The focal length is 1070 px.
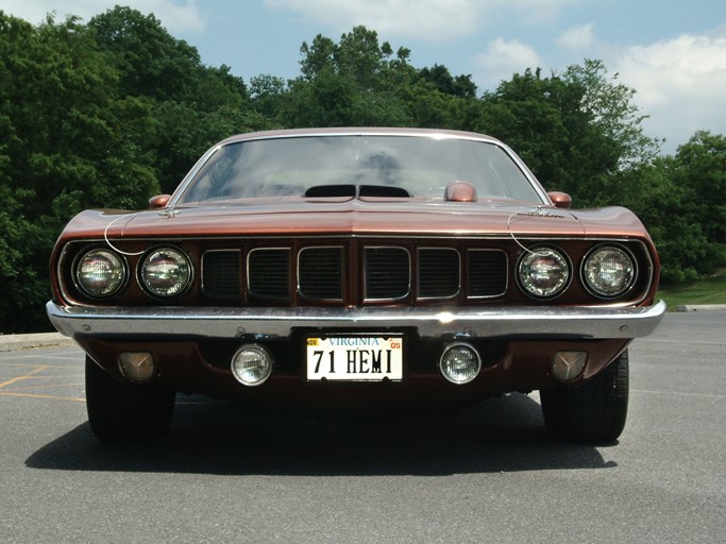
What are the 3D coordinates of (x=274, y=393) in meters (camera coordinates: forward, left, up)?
(4.22, 0.35, -0.48)

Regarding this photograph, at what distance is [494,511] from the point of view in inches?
141

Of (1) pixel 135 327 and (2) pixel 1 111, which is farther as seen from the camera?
(2) pixel 1 111

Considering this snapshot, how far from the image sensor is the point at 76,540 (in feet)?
10.5

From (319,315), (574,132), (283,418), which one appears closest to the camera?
(319,315)

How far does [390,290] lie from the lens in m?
4.18

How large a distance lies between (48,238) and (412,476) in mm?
32429

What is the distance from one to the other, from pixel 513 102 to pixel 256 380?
5014cm

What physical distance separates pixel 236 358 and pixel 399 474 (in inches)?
30.7

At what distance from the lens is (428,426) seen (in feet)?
17.8

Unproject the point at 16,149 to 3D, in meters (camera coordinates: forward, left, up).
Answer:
(36.75, 11.92, 4.22)

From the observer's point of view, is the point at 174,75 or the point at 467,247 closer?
the point at 467,247

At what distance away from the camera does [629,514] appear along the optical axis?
3541 millimetres

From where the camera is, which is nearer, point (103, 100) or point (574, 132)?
point (103, 100)

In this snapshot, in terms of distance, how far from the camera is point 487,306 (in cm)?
416

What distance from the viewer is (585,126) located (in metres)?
52.4

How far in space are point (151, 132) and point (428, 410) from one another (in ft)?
133

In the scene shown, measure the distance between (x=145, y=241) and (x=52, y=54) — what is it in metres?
36.6

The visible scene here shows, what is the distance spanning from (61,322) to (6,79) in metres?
35.8

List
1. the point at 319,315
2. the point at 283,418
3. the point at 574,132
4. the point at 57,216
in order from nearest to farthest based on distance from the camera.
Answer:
the point at 319,315 < the point at 283,418 < the point at 57,216 < the point at 574,132

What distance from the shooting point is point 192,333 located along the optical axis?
13.4 ft

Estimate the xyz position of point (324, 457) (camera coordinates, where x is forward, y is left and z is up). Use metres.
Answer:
(4.55, 0.16, -0.79)

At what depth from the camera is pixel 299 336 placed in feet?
13.4
